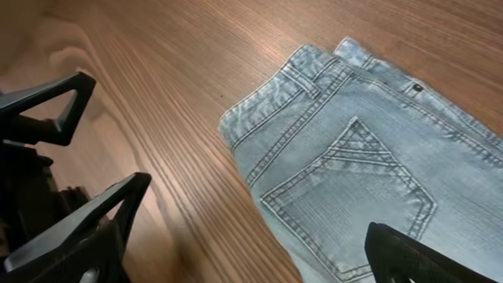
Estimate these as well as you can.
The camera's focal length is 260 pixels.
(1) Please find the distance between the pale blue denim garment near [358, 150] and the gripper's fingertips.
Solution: 19.2 cm away.
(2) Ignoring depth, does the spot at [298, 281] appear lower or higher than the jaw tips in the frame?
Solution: In the frame, the spot at [298, 281] appears lower than the jaw tips.
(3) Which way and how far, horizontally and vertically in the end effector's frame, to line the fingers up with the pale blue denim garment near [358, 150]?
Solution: Shift 10.7 cm right and 4.2 cm down.
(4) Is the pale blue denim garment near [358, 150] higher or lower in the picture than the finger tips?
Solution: The pale blue denim garment near [358, 150] is higher in the picture.
